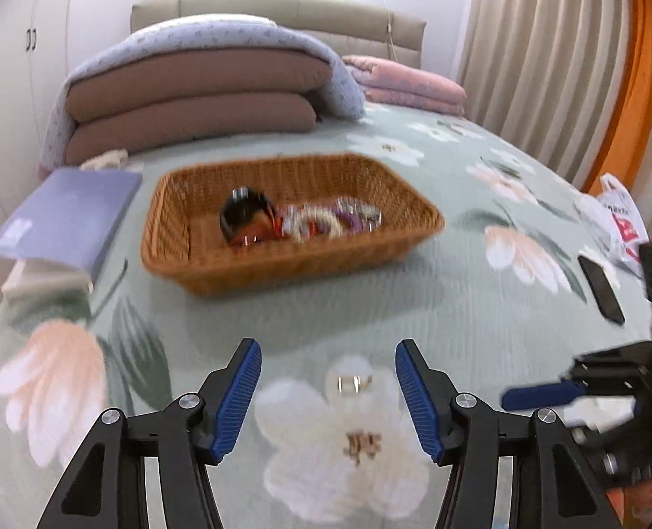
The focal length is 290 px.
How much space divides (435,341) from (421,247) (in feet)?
0.448

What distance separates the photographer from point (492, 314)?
0.268 metres

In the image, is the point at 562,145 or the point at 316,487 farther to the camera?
the point at 562,145

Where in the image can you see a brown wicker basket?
(411,231)

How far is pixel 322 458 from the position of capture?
157mm

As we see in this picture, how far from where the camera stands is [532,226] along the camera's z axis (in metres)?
0.444

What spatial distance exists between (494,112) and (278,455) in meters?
2.229

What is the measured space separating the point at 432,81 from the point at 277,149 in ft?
3.625

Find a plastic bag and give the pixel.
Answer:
[620, 217]

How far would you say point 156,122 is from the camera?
1.533 ft

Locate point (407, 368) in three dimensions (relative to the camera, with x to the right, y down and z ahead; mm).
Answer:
(28, 36, 91)

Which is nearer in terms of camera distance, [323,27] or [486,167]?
[486,167]

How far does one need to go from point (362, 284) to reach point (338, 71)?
0.603m

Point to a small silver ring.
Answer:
(353, 384)

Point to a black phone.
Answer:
(601,287)

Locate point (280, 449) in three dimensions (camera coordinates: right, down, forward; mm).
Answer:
(-31, 122, 158)

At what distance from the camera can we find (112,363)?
7.01 inches

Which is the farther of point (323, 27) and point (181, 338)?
point (323, 27)

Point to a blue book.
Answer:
[67,217]

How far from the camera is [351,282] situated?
0.921 feet

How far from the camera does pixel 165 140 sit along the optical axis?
50.4 centimetres

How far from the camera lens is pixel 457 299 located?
279mm
